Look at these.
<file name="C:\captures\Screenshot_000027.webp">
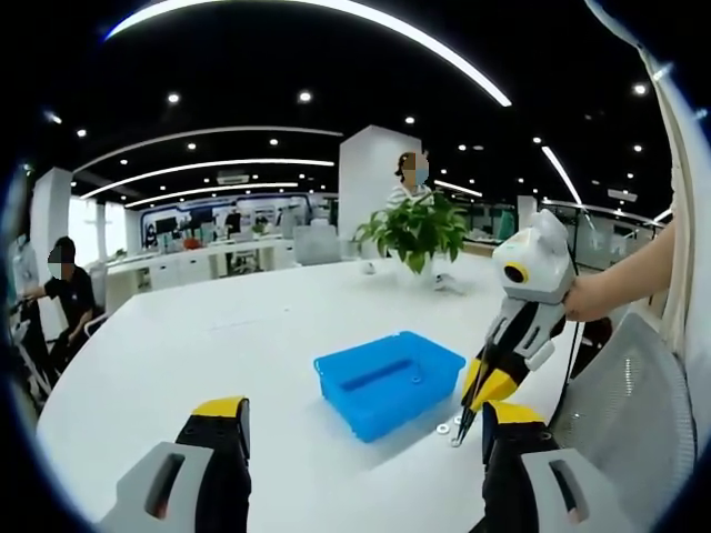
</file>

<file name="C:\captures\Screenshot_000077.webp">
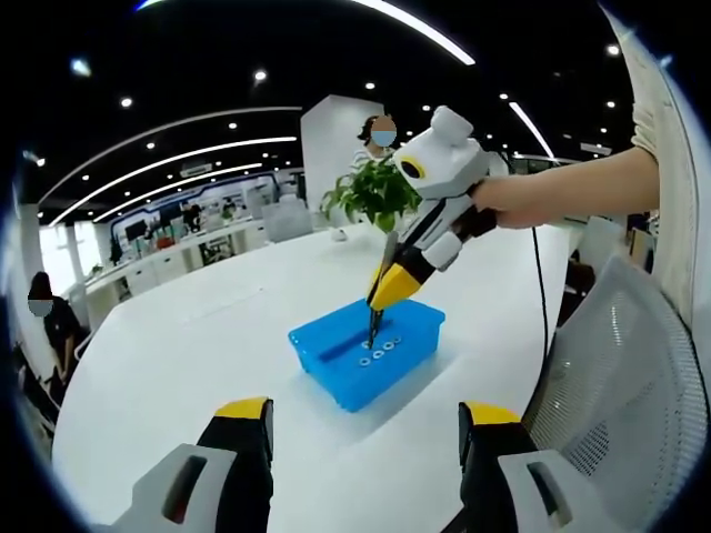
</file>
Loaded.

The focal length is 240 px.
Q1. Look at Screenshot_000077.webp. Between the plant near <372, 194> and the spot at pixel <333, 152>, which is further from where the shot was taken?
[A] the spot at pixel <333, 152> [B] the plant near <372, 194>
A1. [A] the spot at pixel <333, 152>

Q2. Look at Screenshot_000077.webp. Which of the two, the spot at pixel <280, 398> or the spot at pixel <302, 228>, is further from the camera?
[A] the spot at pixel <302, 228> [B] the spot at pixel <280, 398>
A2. [A] the spot at pixel <302, 228>

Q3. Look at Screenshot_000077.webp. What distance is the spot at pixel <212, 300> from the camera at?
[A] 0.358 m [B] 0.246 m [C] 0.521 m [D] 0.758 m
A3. [C] 0.521 m

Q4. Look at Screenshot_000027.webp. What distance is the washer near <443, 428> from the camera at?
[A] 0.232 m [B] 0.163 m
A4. [A] 0.232 m

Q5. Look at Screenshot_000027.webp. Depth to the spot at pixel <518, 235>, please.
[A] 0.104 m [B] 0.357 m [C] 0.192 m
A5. [C] 0.192 m

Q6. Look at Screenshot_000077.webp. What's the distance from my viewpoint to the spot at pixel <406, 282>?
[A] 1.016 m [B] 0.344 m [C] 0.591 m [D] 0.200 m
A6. [D] 0.200 m

